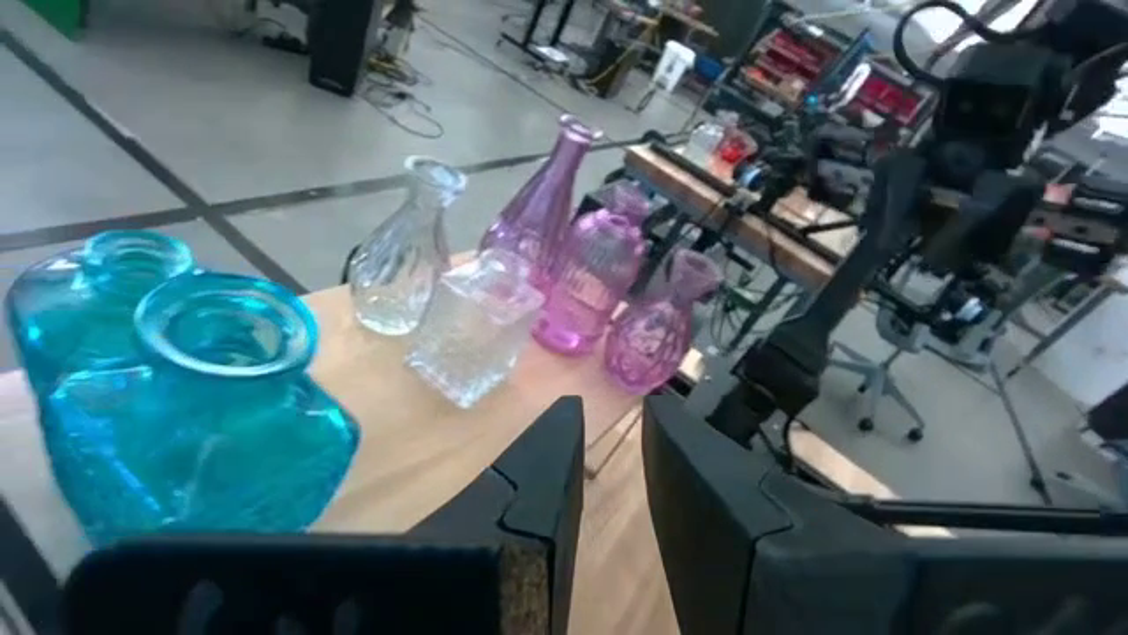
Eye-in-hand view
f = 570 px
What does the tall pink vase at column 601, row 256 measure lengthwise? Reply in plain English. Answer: Roughly 4.4 inches at its longest.
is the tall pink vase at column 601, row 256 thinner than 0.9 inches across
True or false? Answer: False.
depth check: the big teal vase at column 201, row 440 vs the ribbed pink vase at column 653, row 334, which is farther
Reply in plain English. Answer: It's the ribbed pink vase.
